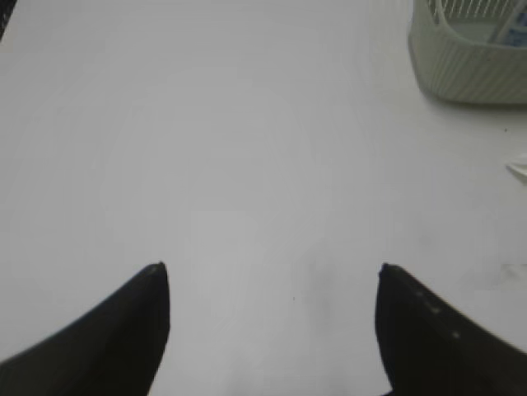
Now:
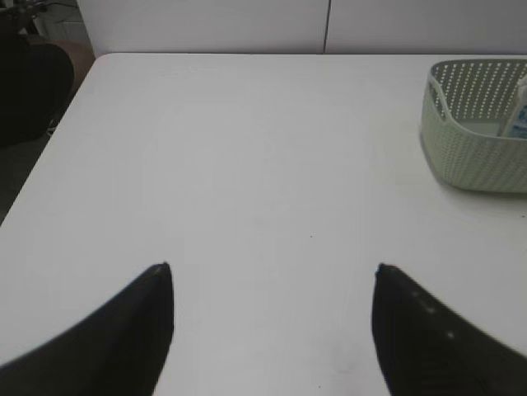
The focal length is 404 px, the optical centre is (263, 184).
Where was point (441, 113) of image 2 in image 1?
[434, 13]
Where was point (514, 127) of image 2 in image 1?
[510, 31]
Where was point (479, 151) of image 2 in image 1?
[471, 60]
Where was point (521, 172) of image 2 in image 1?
[511, 83]
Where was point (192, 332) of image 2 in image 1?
[168, 256]
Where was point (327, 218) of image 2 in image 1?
[306, 135]
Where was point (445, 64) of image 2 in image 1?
out of view
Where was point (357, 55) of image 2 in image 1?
out of view
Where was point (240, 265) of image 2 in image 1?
[215, 187]
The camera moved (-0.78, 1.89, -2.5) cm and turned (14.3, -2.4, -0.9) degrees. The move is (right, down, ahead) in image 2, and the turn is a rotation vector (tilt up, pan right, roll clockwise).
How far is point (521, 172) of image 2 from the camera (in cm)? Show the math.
Match in image 1: (511, 83)
Lens distortion: small
With the camera's turn undone = (511, 83) rotated by (-14.3, 2.4, 0.9) degrees = (528, 189)
Disparity in y = 189 − 172 = 17 px
Pixels from centre = 189 − 184 = 5 px
Depth = (focal length × move down − pixels from centre × move ahead) ÷ disparity = (404 × 1.89 − 5 × (-2.5)) ÷ 17 = (763.56 − (-12.5)) ÷ 17 = 776.06 ÷ 17 = 45.7 cm
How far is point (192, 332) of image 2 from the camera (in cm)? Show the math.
Match in image 1: (168, 256)
Lens distortion: small
With the camera's turn undone = (168, 256) rotated by (-14.3, 2.4, 0.9) degrees = (177, 365)
Disparity in y = 365 − 332 = 33 px
Pixels from centre = 365 − 184 = 181 px
Depth = (focal length × move down − pixels from centre × move ahead) ÷ disparity = (404 × 1.89 − 181 × (-2.5)) ÷ 33 = (763.56 − (-452.5)) ÷ 33 = 1216.06 ÷ 33 = 36.9 cm
